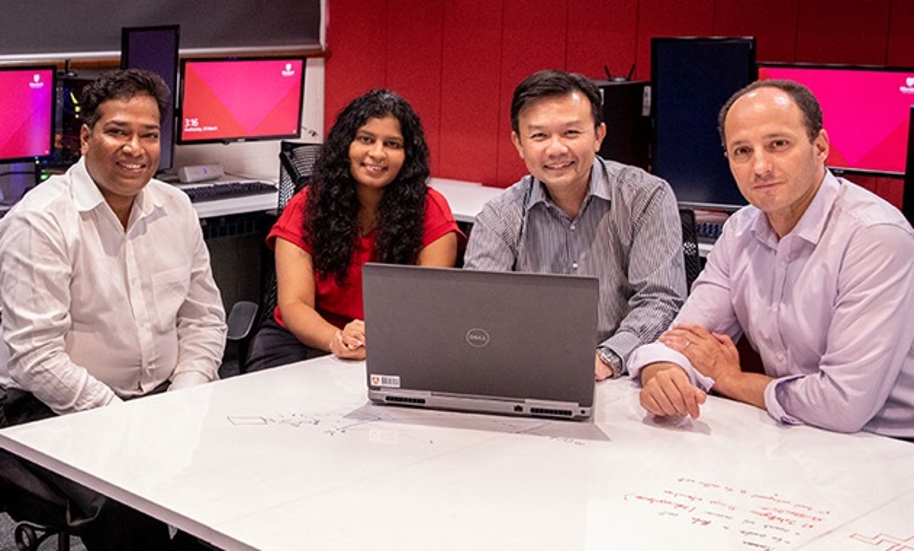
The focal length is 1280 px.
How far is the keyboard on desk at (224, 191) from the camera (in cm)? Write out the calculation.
Edges: (187, 195), (273, 184)
Real span ≈ 35.6 cm
Span in the image = sqrt((273 - 187)^2 + (195 - 184)^2) = 87 px
Distance from the camera = focal length * real span / span in the image = 1280 * 35.6 / 87 = 523.8 cm
